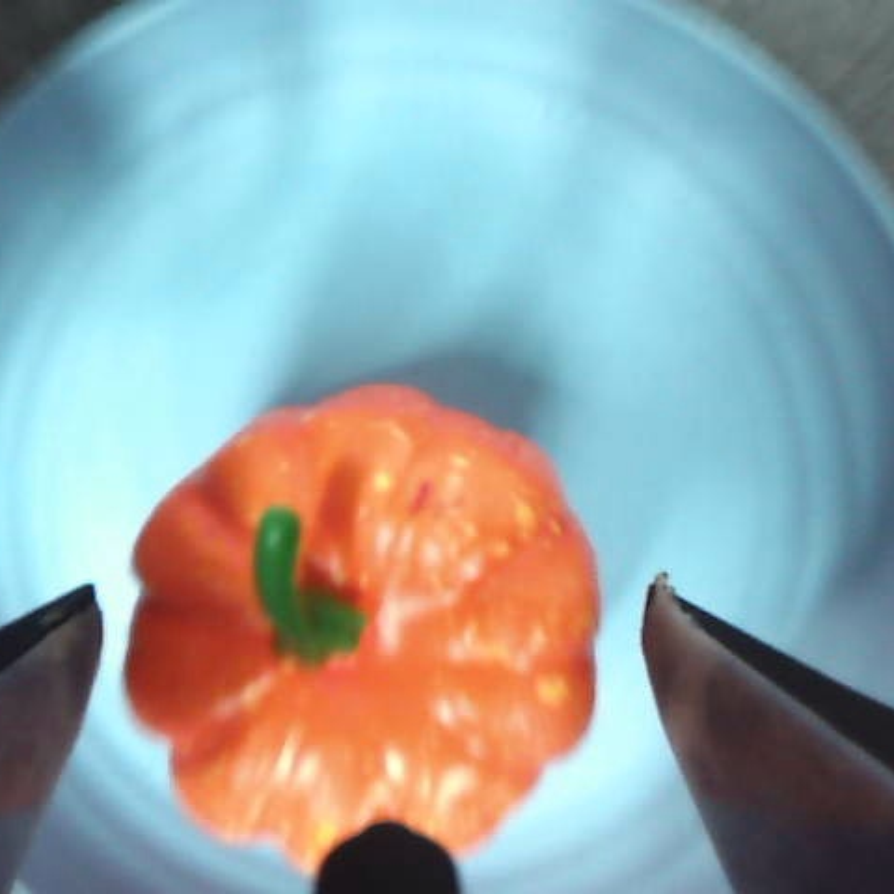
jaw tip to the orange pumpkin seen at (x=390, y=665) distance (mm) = 13
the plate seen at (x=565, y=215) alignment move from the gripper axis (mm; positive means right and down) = (38, -55)
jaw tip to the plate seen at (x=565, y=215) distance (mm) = 87
